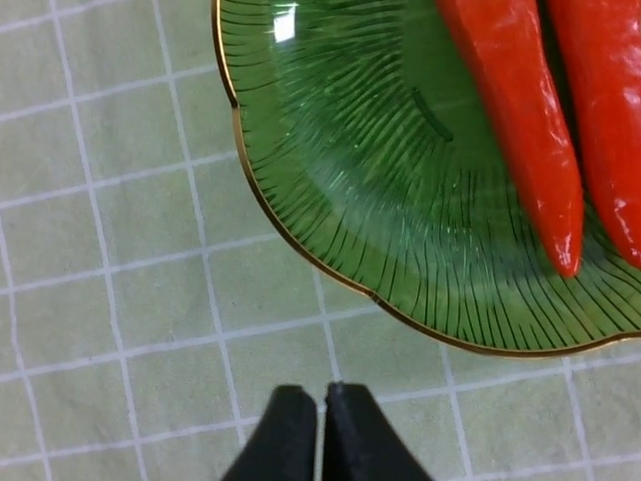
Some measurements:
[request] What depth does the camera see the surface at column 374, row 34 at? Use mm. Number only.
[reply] 330
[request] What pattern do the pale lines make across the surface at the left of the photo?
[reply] A grid of squares
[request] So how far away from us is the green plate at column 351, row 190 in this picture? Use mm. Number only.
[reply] 324
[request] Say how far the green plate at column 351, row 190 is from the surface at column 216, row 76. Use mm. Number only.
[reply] 80
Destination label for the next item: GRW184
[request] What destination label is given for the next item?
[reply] The next item's destination label is GRW184.
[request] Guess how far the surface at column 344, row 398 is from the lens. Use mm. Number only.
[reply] 109
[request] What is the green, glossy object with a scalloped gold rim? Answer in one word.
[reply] Plate
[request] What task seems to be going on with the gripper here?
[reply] Handling the red pepper-like items
